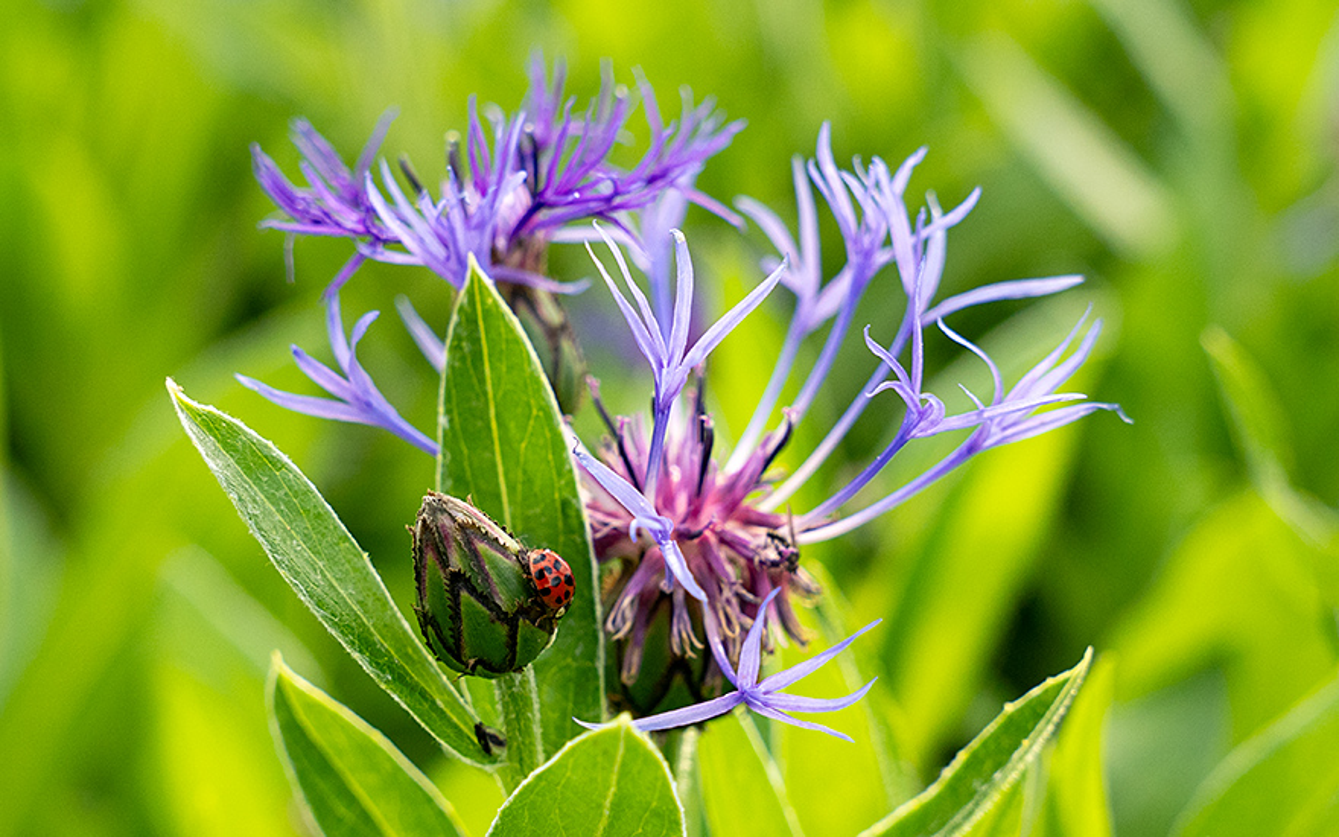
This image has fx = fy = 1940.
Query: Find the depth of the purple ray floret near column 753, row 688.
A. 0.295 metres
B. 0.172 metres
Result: B
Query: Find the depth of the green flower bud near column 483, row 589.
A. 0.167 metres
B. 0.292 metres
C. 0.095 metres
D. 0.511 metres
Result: A
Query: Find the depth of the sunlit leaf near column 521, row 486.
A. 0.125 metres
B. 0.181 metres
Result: B
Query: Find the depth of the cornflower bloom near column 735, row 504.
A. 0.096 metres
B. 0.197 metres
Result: B
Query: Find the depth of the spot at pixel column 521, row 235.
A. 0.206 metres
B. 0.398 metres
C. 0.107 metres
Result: A
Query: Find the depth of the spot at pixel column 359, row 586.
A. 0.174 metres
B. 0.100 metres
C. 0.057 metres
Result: A
